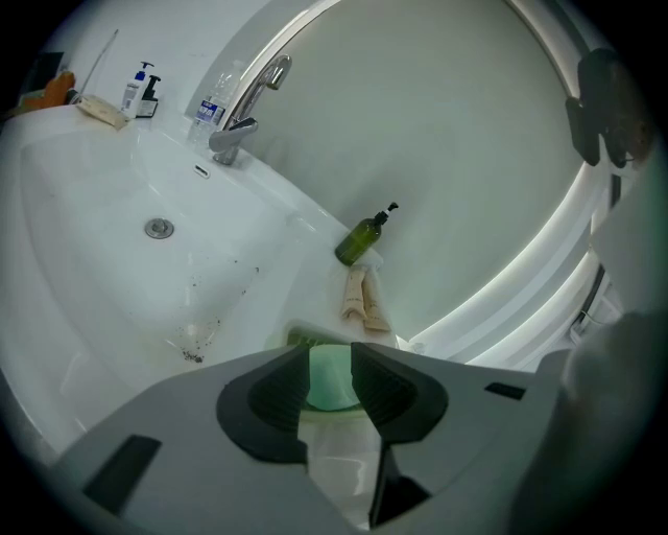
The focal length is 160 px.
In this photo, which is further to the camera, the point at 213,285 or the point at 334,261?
the point at 334,261

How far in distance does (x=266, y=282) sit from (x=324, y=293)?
128mm

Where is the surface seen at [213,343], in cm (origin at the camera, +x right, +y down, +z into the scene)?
(-16.6, 10.6, 17.7)

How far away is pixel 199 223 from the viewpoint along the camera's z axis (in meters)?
0.279

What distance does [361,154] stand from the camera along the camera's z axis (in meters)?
0.484

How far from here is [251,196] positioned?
0.957 feet

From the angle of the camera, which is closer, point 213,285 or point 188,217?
point 213,285

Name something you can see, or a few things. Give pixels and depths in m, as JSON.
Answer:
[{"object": "dark green plastic pump bottle", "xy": [362, 237], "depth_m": 0.353}]

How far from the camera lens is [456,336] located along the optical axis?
0.767m

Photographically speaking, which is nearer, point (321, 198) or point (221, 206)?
point (221, 206)

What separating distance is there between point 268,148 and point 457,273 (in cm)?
103.9

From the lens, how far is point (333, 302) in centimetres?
25.1

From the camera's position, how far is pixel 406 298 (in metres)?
0.808

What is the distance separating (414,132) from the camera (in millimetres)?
420

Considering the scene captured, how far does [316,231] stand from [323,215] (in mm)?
49

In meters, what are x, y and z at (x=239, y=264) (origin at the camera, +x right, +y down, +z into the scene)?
(-0.195, -0.005, 0.304)

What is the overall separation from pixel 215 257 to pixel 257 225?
0.361 feet

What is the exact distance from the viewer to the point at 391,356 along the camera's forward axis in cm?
6.8
